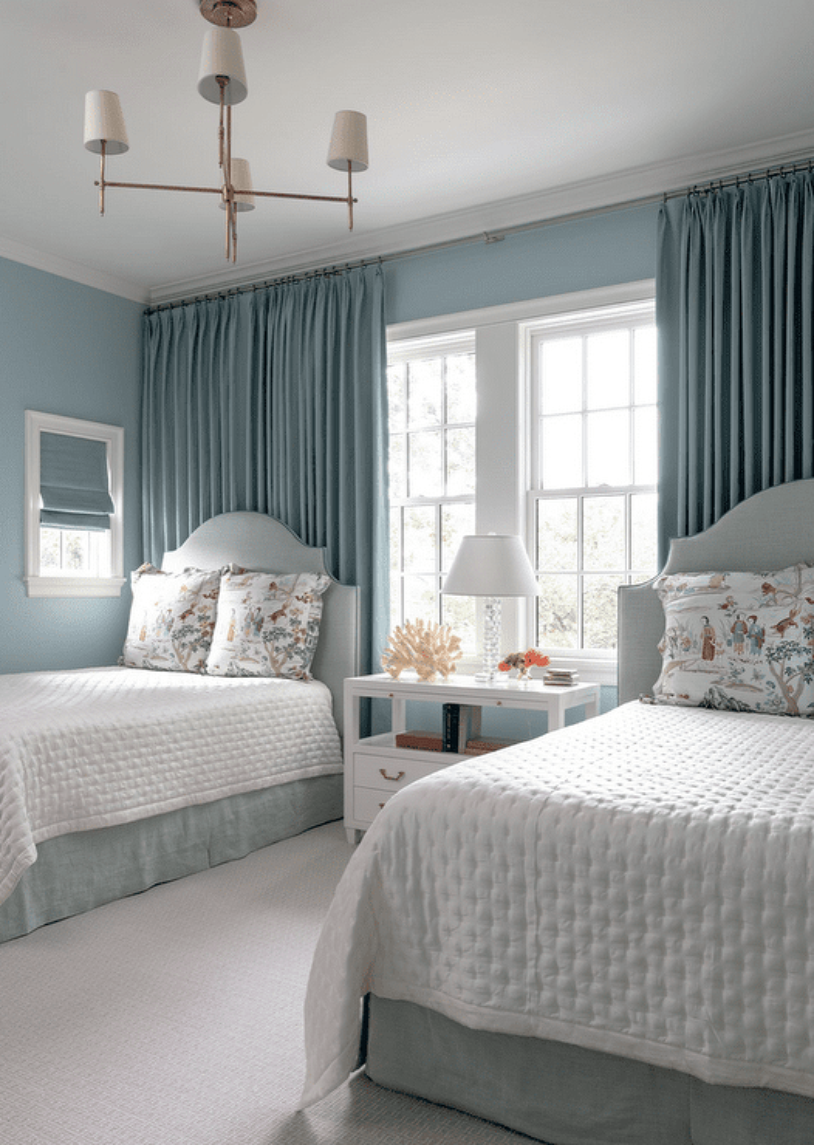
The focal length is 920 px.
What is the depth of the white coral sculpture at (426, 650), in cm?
372.3
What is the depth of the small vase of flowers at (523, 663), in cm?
357.6
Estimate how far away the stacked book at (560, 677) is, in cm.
348.4
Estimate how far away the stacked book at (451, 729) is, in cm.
354.5
